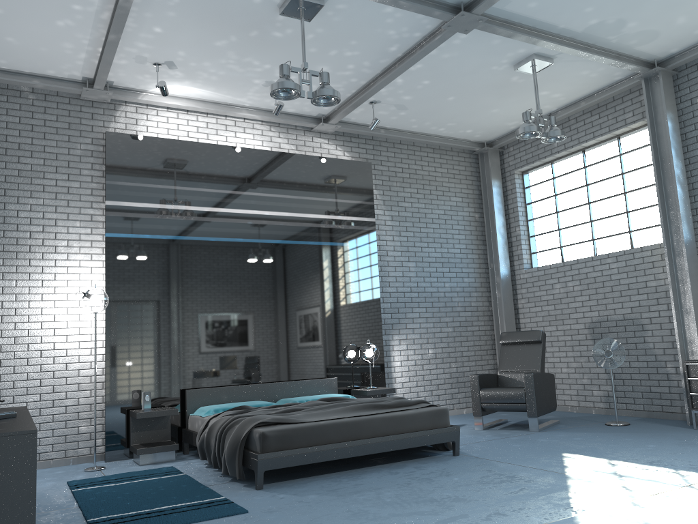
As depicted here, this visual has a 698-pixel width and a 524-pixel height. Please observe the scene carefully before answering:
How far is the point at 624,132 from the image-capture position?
300 inches

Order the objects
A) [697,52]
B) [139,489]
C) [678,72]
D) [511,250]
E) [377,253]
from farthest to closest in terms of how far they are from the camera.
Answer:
[511,250] > [377,253] > [678,72] > [697,52] > [139,489]

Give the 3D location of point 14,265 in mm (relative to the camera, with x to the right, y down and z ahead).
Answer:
(-3384, 31, 6118)

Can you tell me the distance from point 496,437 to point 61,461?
14.5 feet

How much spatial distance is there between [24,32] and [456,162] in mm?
5929

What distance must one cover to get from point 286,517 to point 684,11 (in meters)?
5.73

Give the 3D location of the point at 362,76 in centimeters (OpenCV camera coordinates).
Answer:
(15, -207, 677)

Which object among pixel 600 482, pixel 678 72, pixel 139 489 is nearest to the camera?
pixel 600 482

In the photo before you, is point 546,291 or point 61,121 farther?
point 546,291

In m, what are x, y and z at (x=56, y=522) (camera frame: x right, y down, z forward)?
(-1.87, 1.67, 3.86)

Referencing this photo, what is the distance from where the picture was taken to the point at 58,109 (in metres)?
6.55

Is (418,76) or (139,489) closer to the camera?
(139,489)

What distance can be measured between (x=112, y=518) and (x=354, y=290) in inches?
176

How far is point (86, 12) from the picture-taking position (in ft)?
17.2

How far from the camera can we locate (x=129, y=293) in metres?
6.47

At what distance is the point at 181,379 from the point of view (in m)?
6.60

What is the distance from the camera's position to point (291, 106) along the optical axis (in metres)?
7.47

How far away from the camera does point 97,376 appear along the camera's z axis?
20.8 ft

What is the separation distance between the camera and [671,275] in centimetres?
659

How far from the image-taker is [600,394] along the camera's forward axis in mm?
7677

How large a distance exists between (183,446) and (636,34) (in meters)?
6.33

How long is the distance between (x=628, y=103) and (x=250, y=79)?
15.0ft
